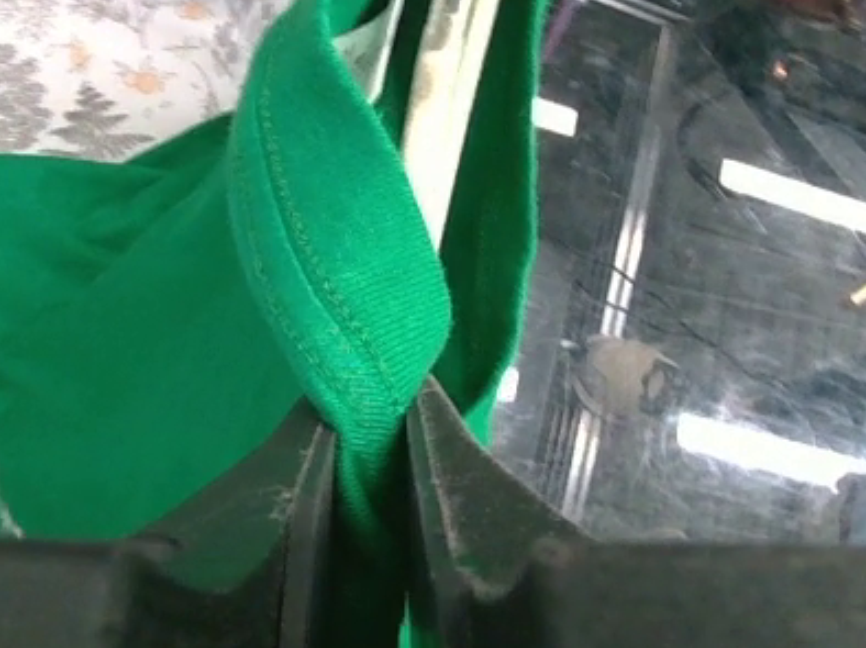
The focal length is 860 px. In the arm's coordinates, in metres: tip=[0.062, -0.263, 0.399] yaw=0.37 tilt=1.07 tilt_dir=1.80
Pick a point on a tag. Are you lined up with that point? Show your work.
Tag: at (365, 47)
Spot straight below the gripper: (362, 375)
Error right in the picture ≈ 0.000 m
Error up in the picture ≈ 0.058 m
Picture right, in the arm's axes = (cos(yaw), sin(yaw)) = (cos(0.37), sin(0.37)) = (0.932, 0.362)
Picture up, in the arm's axes = (-sin(yaw), cos(yaw)) = (-0.362, 0.932)
Move = error right × picture right + error up × picture up = 0.000 × (0.932, 0.362) + 0.058 × (-0.362, 0.932) = (-0.021, 0.054) m
New position = tip + move = (0.062, -0.263) + (-0.021, 0.054) = (0.041, -0.209) m
Distance to move = √((-0.021)² + 0.054²) = 0.058 m
Lined up (within 0.02 m)? 0.058 ≥ 0.02, so no
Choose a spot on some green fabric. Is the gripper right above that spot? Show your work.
Green fabric: at (106, 328)
Spot straight below the gripper: (362, 375)
Error right in the picture ≈ -0.066 m
Error up in the picture ≈ 0.043 m
Picture right, in the arm's axes = (cos(yaw), sin(yaw)) = (cos(0.37), sin(0.37)) = (0.932, 0.362)
Picture up, in the arm's axes = (-sin(yaw), cos(yaw)) = (-0.362, 0.932)
Move = error right × picture right + error up × picture up = -0.066 × (0.932, 0.362) + 0.043 × (-0.362, 0.932) = (-0.077, 0.016) m
New position = tip + move = (0.062, -0.263) + (-0.077, 0.016) = (-0.015, -0.247) m
Distance to move = √((-0.077)² + 0.016²) = 0.079 m
Lined up (within 0.02 m)? 0.079 ≥ 0.02, so no
